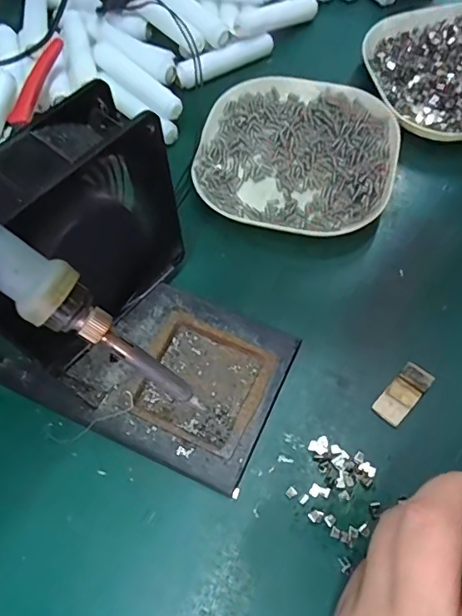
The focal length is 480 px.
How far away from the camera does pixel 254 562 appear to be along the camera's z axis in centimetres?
25.3

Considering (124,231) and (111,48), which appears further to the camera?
(111,48)

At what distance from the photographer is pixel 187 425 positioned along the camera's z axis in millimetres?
283

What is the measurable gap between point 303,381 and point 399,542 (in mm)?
136

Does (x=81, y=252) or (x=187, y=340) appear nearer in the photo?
(x=81, y=252)

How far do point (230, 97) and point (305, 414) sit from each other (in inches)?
10.04

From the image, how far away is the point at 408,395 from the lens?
11.24 inches

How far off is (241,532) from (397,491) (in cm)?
8.8

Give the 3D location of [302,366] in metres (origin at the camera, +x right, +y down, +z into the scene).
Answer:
(0.045, 0.037, 0.302)

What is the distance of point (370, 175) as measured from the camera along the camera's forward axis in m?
0.350

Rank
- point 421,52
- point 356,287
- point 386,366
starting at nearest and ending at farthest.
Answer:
point 386,366 < point 356,287 < point 421,52

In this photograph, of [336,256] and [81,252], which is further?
[336,256]

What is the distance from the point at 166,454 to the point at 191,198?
17.9cm

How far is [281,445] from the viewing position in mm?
280

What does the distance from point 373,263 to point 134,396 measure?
184 millimetres

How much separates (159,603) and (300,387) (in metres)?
0.141

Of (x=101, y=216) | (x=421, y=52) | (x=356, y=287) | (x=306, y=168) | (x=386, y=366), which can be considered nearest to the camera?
(x=101, y=216)

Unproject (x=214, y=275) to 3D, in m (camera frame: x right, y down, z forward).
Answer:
(-0.012, -0.022, 0.340)

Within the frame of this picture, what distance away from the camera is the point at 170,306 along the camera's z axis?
311 millimetres

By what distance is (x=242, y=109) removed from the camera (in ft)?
1.276

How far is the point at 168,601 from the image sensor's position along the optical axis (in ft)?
0.804

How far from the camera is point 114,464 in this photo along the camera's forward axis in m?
0.279

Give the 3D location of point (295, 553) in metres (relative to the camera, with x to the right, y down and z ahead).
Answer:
(0.035, 0.132, 0.254)
